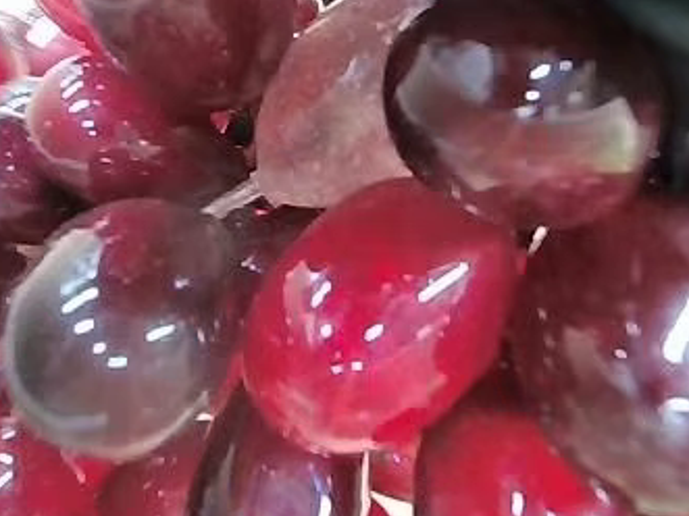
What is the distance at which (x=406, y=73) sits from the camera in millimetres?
61

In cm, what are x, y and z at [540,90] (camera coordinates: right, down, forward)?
(1.6, -1.4, 5.5)

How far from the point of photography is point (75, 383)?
65 millimetres

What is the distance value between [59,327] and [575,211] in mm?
51

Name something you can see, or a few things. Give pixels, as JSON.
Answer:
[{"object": "grapes", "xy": [315, 302]}]

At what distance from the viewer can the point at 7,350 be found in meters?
0.069

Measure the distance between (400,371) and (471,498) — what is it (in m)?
0.017

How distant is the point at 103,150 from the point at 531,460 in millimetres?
61

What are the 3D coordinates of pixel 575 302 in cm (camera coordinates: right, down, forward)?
(2.2, 0.4, 6.4)

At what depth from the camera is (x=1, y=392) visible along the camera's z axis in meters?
0.085

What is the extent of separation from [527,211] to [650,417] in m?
0.020

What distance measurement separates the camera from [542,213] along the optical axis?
0.062m

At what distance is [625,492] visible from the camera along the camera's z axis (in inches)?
2.57

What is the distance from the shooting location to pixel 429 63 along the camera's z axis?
6.0 cm

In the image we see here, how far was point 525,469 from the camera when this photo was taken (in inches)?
2.71
